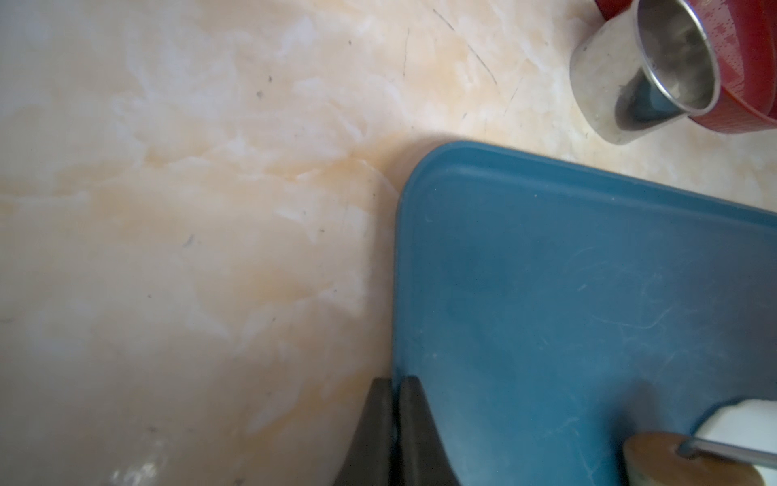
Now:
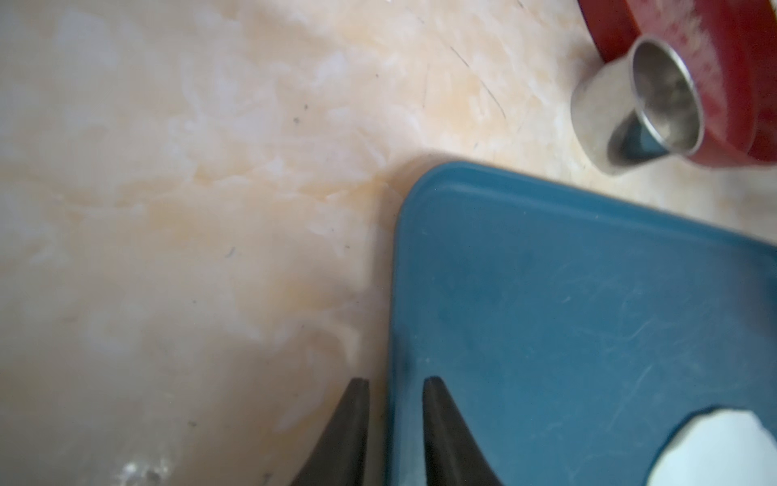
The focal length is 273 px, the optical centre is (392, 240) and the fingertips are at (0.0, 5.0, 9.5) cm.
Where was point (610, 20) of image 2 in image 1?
out of view
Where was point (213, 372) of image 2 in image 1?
[174, 372]
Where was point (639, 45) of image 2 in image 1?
out of view
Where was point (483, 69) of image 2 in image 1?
[470, 31]
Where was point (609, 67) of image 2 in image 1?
[611, 23]
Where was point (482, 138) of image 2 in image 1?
[472, 107]
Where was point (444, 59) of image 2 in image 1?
[426, 22]
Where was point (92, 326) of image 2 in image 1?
[33, 327]
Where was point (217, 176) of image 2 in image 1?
[170, 158]
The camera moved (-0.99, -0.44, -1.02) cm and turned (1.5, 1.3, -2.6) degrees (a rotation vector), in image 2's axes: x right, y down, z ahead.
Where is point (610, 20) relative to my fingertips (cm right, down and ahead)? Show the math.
Same point in image 1: out of view, so can't triangulate
Depth by eye ≈ 19.0 cm
Right of the camera ≈ 15.2 cm
Down from the camera ≈ -14.4 cm
From the fingertips = (right, down, depth) - fingertips = (15.2, -14.4, 19.0) - (0.0, 5.0, 9.5) = (15.2, -19.4, 9.5) cm
Between the fingers? no
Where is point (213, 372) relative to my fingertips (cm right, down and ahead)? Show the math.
Same point in image 1: (174, 372)
Lens distortion: small
Corrected for the turn = (174, 372) rotated by (-1.5, -1.3, 2.6) degrees = (155, 373)
Shift in x = 155 - 213 = -58 px
Pixels from centre = 155 - 392 = -237 px
Depth = (focal length · move right - pixels from centre · move ahead) / shift = (273 · (-0.99) - (-237) · (-1.02)) / (-58) = (-270.27 - 241.74) / (-58) = -512.01 / (-58) = 8.8 cm
Right of the camera ≈ -5.8 cm
Down from the camera ≈ 4.0 cm
From the fingertips = (right, down, depth) - fingertips = (-5.8, 4.0, 8.8) - (0.0, 5.0, 9.5) = (-5.8, -1.0, -0.7) cm
Between the fingers? no
